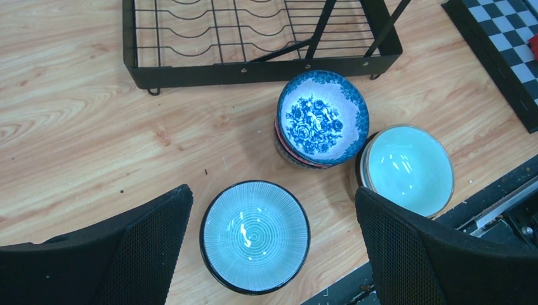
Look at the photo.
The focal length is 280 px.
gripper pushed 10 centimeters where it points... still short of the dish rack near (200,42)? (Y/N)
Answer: Y
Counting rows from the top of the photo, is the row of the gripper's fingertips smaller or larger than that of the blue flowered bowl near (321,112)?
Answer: The row number is larger for the gripper's fingertips.
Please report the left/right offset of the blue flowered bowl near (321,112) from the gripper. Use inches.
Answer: My estimate is 2.5 inches to the right.
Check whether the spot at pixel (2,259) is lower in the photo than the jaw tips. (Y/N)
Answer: Y.
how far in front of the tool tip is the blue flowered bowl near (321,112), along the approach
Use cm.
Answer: Approx. 20.8 centimeters.
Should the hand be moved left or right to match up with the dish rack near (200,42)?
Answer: I'd say left.
